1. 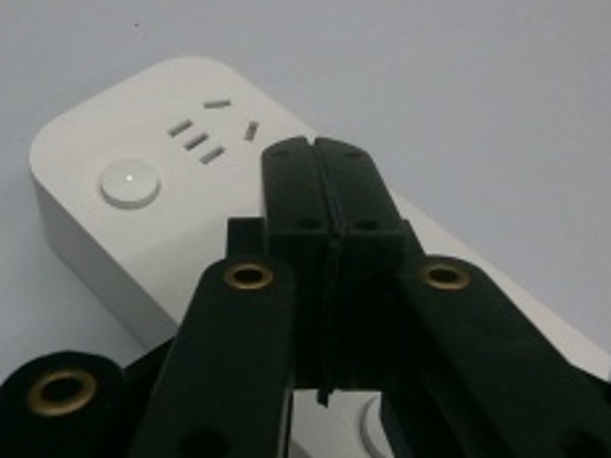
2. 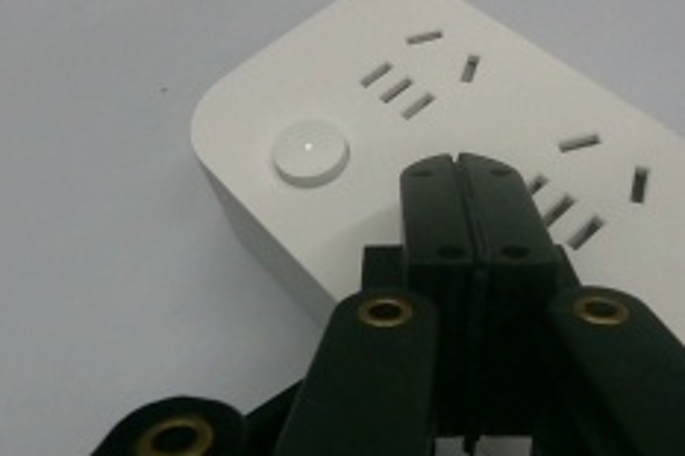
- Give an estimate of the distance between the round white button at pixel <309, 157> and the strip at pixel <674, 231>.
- 2.6 inches.
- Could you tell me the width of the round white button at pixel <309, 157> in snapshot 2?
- 0.6 inches.
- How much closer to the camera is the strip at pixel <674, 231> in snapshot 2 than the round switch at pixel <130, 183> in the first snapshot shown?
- 1.3 inches.
